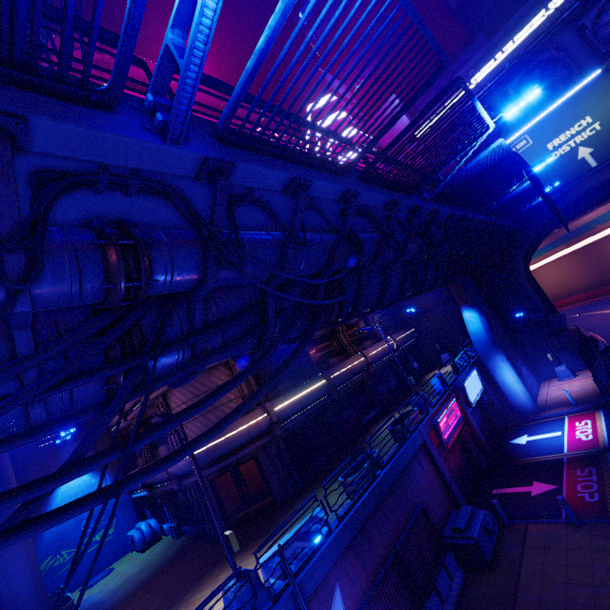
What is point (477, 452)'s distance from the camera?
59.0 ft

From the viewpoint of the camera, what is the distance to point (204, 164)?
11.7 feet

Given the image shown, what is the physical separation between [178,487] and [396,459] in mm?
10912

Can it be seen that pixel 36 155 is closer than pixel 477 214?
Yes

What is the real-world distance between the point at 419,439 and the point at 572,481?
22.5 feet

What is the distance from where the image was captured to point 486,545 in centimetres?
1160

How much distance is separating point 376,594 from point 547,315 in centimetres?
2539

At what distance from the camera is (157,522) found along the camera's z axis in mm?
20172

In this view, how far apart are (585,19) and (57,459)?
160 feet

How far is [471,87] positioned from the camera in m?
26.4

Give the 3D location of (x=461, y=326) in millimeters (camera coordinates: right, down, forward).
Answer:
(14803, 2025, 28797)

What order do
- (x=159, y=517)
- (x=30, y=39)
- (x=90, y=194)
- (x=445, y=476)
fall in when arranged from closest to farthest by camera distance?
(x=30, y=39) < (x=90, y=194) < (x=445, y=476) < (x=159, y=517)

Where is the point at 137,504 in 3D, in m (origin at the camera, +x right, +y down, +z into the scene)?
(-12.08, 14.42, 22.03)

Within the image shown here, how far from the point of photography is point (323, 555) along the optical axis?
8.96m

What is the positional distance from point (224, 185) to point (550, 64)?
112 ft

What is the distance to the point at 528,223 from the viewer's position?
81.5 ft

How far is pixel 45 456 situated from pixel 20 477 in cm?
152

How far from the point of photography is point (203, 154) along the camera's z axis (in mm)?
3492

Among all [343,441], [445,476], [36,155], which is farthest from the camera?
[343,441]

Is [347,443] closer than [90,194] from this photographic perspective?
No

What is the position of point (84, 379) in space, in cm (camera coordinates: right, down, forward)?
(-248, 84, 343)

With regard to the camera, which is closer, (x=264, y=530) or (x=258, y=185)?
(x=258, y=185)

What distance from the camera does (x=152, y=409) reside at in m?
18.7
